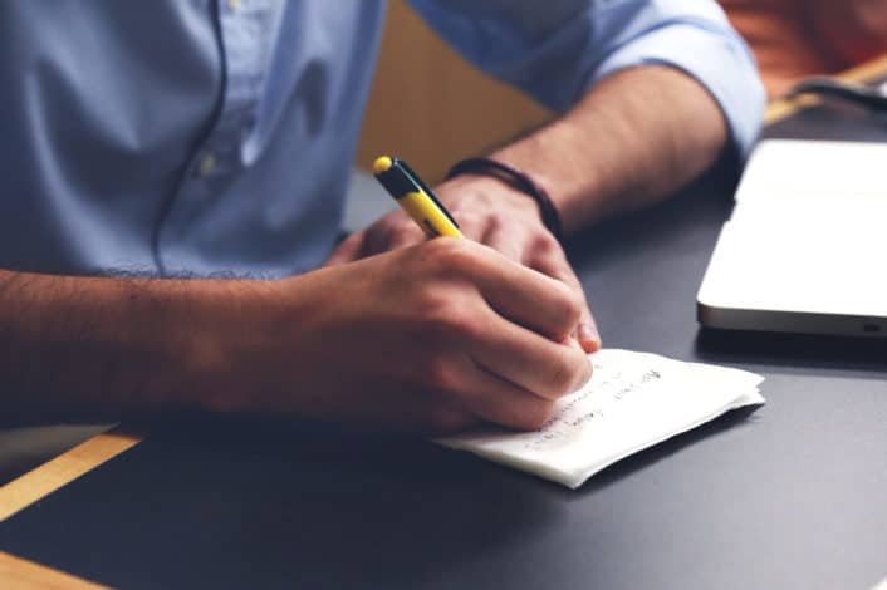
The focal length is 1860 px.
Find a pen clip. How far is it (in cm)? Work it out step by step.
Pixel: (425, 188)
Endpoints: (396, 158), (460, 227)
Apparent size = √((460 − 396)² + (227 − 158)²) = 94 px
Actual size ≈ 4.4 cm
Depth = focal length × actual size / apparent size = 1860 × 4.4 / 94 = 87.1 cm
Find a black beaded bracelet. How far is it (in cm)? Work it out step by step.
Pixel: (515, 183)
Endpoints: (467, 158), (563, 226)
Apparent size = √((563 − 467)² + (226 − 158)²) = 118 px
Actual size ≈ 7.0 cm
Depth = focal length × actual size / apparent size = 1860 × 7.0 / 118 = 110.3 cm
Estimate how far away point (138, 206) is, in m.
1.18
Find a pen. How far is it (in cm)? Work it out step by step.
Pixel: (415, 197)
Endpoints: (377, 158), (452, 236)
Apparent size = √((452 − 377)² + (236 − 158)²) = 108 px
Actual size ≈ 5.0 cm
Depth = focal length × actual size / apparent size = 1860 × 5.0 / 108 = 86.1 cm
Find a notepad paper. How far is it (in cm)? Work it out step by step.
Pixel: (617, 414)
Endpoints: (439, 442), (760, 377)
Apparent size = √((760 − 439)² + (442 − 377)²) = 328 px
Actual size ≈ 14.8 cm
Depth = focal length × actual size / apparent size = 1860 × 14.8 / 328 = 83.9 cm
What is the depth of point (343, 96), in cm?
138.0
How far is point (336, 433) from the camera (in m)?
0.85
